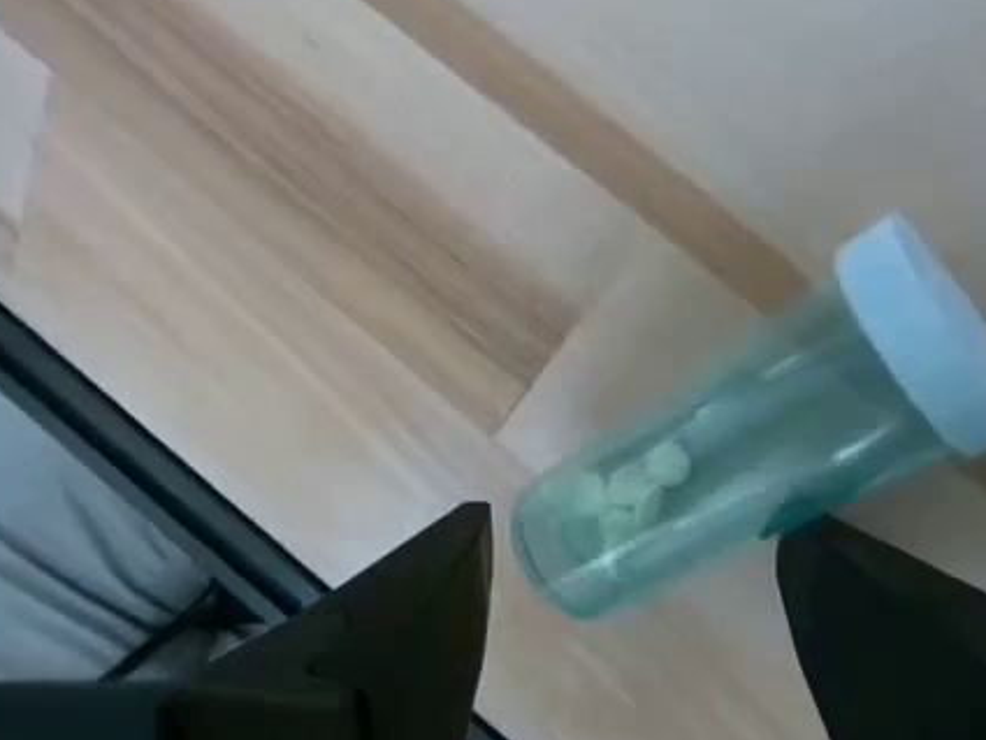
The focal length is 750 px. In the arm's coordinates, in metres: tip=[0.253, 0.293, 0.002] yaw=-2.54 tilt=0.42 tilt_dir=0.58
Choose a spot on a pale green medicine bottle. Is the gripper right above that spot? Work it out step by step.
Pale green medicine bottle: pixel (650, 509)
Spot straight below the gripper: (645, 531)
Offset right in the picture: about 0.004 m
Offset up in the picture: about 0.009 m
Picture right, in the arm's axes = (cos(yaw), sin(yaw)) = (cos(-2.54), sin(-2.54)) = (-0.824, -0.566)
Picture up, in the arm's axes = (-sin(yaw), cos(yaw)) = (0.566, -0.824)
Move = offset right * picture right + offset up * picture up = 0.004 * (-0.824, -0.566) + 0.009 * (0.566, -0.824) = (0.002, -0.010) m
Target = tip + move = (0.253, 0.293) + (0.002, -0.010) = (0.255, 0.283) m
Distance to move = sqrt(0.002^2 + (-0.010)^2) = 0.010 m
Lined up (within 0.02 m)? 0.010 < 0.02, so yes
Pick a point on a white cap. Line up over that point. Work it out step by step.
White cap: pixel (982, 390)
Spot straight below the gripper: (645, 531)
Offset right in the picture: about 0.038 m
Offset up in the picture: about 0.032 m
Picture right, in the arm's axes = (cos(yaw), sin(yaw)) = (cos(-2.54), sin(-2.54)) = (-0.824, -0.566)
Picture up, in the arm's axes = (-sin(yaw), cos(yaw)) = (0.566, -0.824)
Move = offset right * picture right + offset up * picture up = 0.038 * (-0.824, -0.566) + 0.032 * (0.566, -0.824) = (-0.013, -0.048) m
Target = tip + move = (0.253, 0.293) + (-0.013, -0.048) = (0.240, 0.245) m
Distance to move = sqrt((-0.013)^2 + (-0.048)^2) = 0.050 m
Lined up before the move (within 0.02 m)? 0.050 >= 0.02, so no
